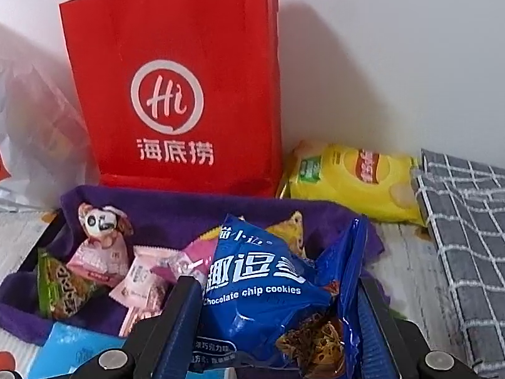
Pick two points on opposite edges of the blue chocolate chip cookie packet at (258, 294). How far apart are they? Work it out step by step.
True size ≈ 4.3 cm
Edges: (205, 291), (356, 300)
Size in pixels = √((356 − 205)² + (300 − 291)²) = 151 px
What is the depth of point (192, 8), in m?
0.322
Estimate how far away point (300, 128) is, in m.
0.525
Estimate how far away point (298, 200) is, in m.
0.433
